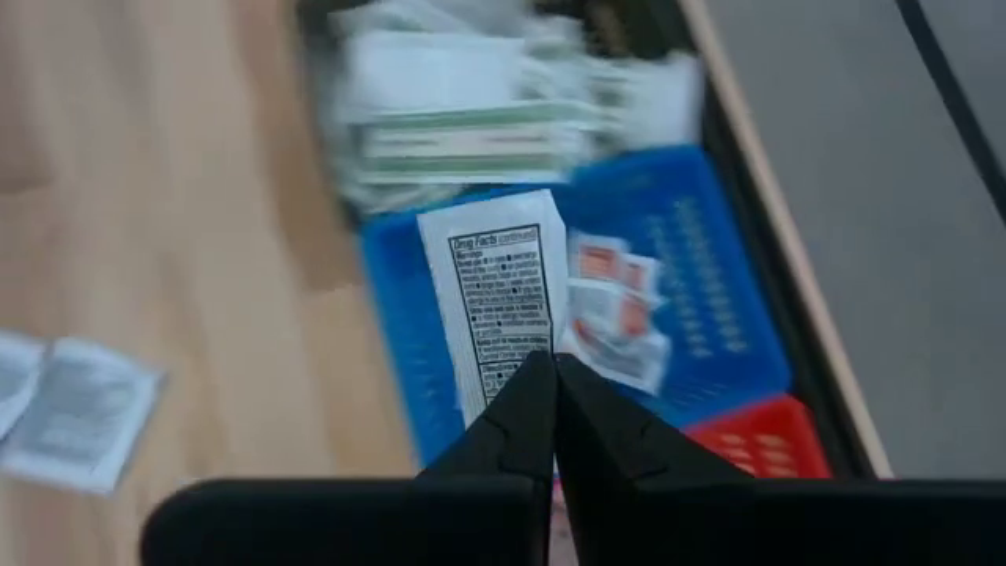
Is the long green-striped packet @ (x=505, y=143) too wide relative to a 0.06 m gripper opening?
No
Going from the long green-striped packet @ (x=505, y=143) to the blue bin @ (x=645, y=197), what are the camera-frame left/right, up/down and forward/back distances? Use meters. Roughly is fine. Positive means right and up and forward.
(0.07, -0.02, 0.04)
